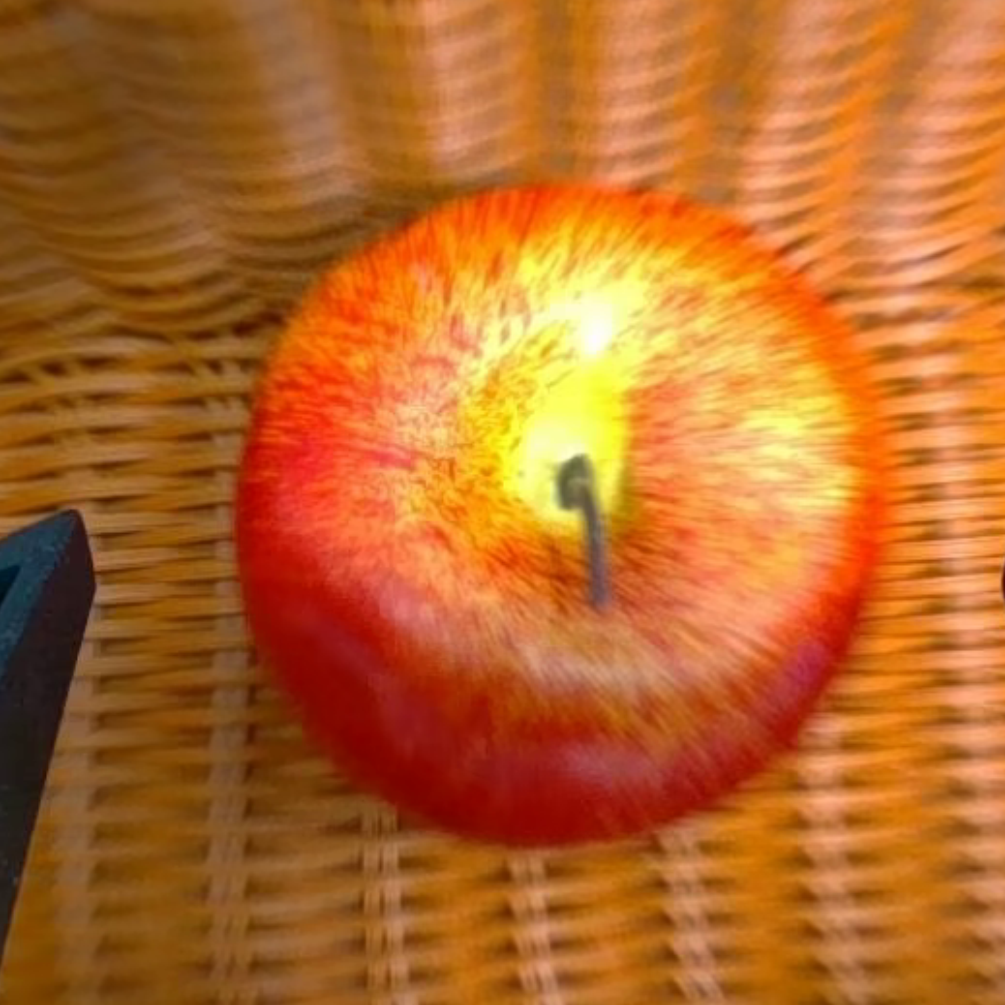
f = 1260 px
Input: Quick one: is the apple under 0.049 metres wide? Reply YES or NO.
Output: NO.
